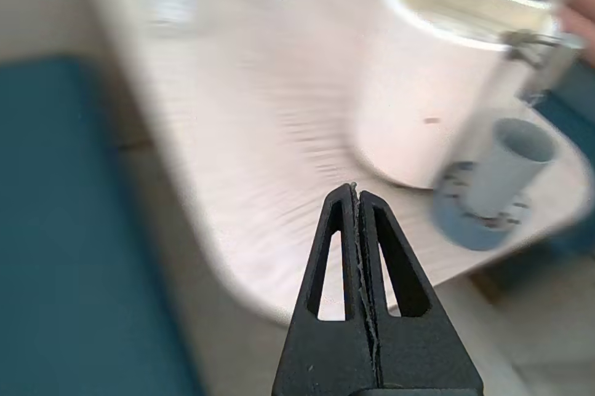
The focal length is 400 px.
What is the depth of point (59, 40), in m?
1.210
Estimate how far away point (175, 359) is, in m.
0.719
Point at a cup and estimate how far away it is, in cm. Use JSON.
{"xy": [499, 185], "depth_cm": 49.7}
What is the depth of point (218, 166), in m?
0.615
